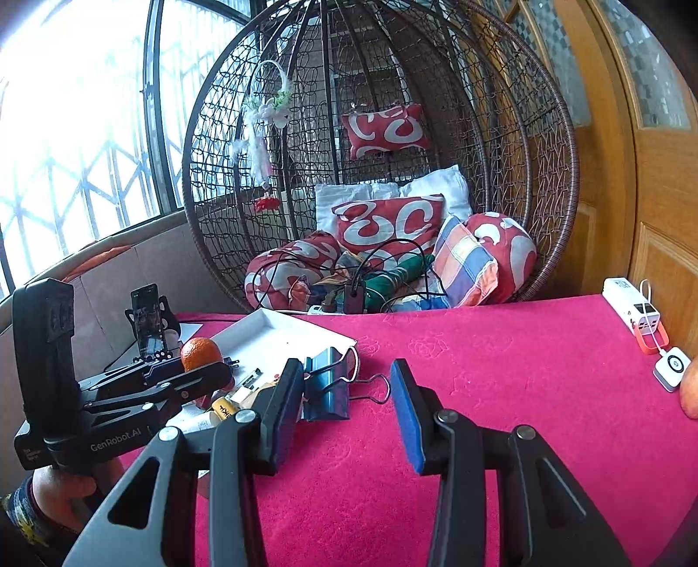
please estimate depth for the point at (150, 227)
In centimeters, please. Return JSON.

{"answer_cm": 61.8}

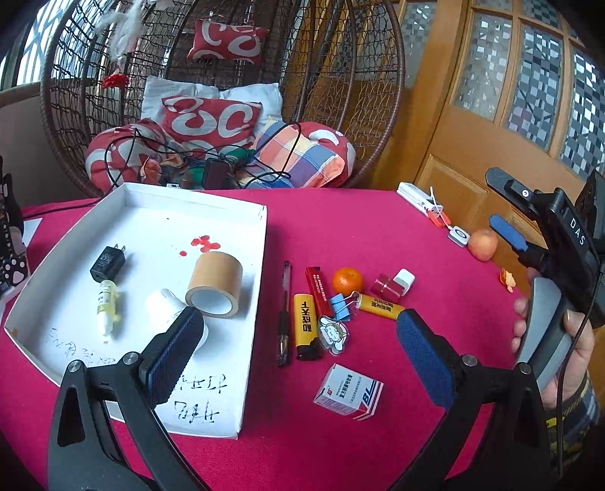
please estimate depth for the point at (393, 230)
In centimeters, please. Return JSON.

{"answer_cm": 46.1}

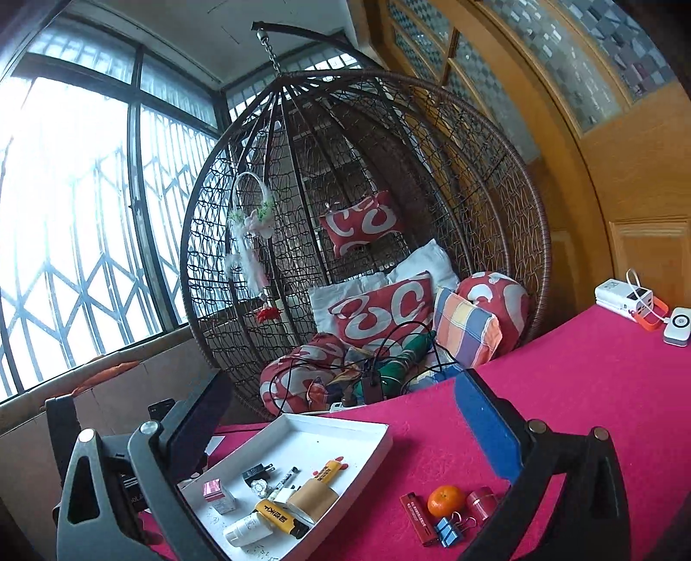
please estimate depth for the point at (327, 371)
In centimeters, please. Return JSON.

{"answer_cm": 68.6}

